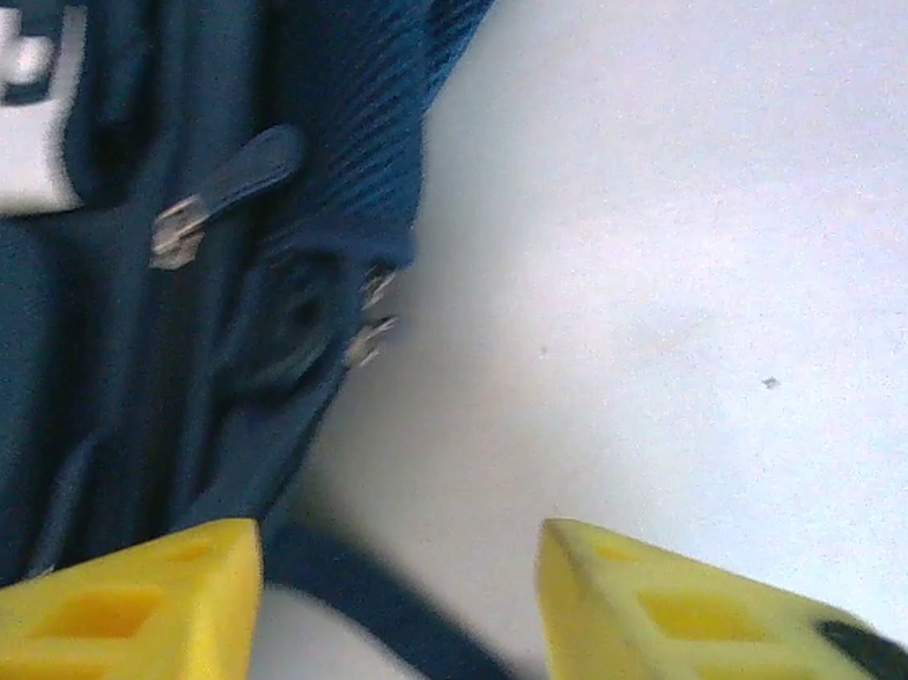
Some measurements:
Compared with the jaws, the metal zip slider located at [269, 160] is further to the left in the image.
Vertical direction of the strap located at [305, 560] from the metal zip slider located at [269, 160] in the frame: down
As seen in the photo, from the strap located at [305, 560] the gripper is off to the right.
